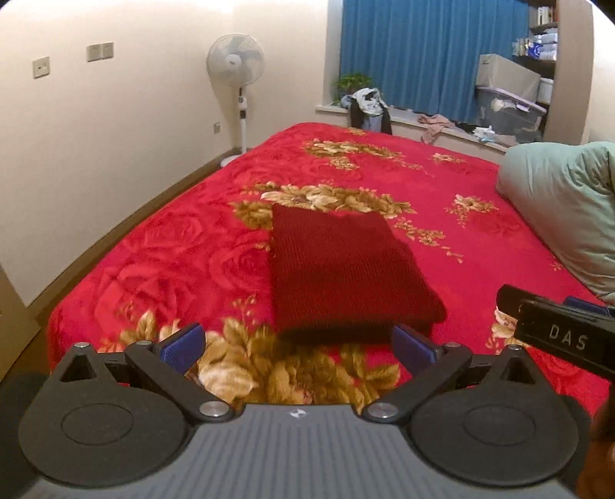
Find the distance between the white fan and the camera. 166.1 cm
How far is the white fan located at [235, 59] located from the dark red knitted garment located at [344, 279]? 196.8 cm
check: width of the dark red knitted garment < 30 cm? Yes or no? Yes
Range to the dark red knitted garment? 43.6 cm
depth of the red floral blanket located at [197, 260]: 57.2 cm
